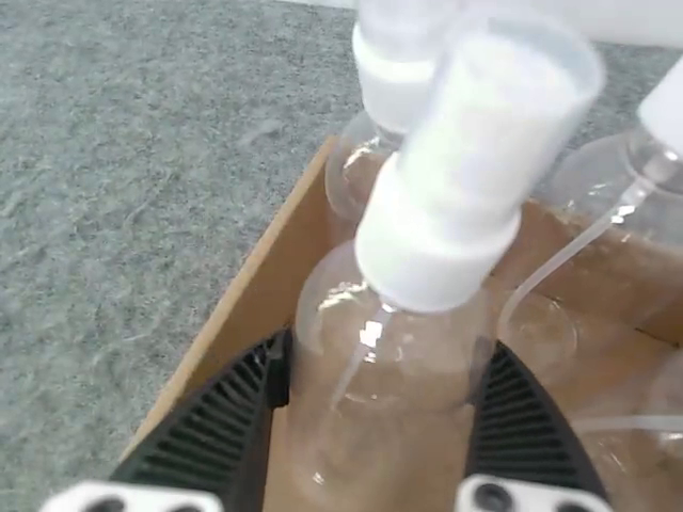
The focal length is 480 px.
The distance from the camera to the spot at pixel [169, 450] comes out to 8.8 centimetres.
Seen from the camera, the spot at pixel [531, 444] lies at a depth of 8.8 centimetres.
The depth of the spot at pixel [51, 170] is 24.1 centimetres.
